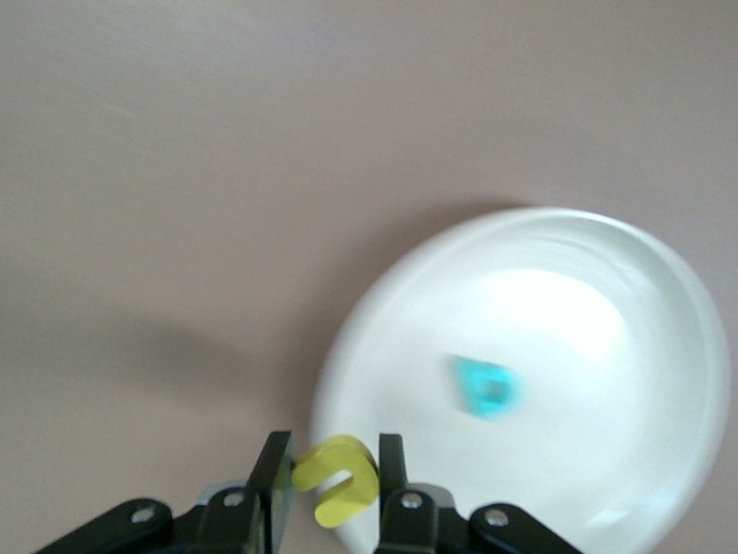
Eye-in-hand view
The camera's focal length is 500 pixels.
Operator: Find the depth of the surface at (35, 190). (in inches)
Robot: 7.7
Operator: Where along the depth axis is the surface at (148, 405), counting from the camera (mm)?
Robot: 219
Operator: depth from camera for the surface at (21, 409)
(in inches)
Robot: 8.2
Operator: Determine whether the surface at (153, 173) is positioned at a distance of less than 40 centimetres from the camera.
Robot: yes
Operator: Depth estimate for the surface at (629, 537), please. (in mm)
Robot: 253
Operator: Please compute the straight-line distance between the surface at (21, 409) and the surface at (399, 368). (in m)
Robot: 0.164
